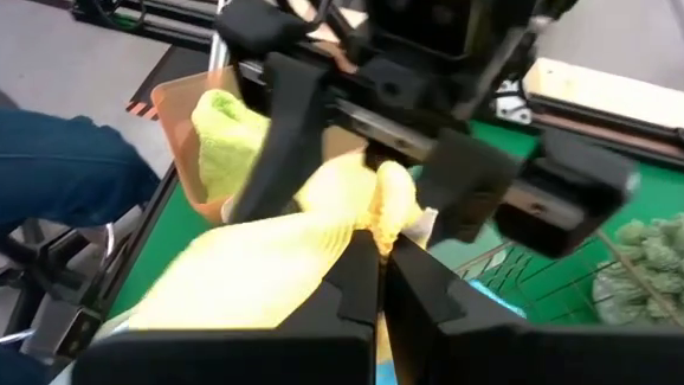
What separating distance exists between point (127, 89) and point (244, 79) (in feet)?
5.451

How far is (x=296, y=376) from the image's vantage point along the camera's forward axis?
35 millimetres

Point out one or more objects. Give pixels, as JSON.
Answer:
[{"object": "yellow towel", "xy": [278, 255]}]

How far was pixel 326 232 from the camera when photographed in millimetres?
102

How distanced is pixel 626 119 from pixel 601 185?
0.587 meters

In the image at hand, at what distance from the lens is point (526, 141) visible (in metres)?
0.573

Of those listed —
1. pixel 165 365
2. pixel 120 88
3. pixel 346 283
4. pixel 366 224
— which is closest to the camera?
pixel 165 365

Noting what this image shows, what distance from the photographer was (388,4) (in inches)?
6.07

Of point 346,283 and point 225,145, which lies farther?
point 225,145

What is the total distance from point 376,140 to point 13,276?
1259mm

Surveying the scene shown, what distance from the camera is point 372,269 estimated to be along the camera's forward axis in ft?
0.260

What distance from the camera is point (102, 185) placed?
678 mm

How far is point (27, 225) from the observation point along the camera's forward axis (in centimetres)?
102.6

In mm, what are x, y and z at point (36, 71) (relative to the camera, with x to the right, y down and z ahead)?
(-1285, -507, 1569)

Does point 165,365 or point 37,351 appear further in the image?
point 37,351

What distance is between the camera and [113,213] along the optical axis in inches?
28.04

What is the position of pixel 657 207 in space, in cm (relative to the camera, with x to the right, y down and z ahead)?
(44.1, 2.2, 53.8)

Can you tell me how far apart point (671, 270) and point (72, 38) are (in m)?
2.170
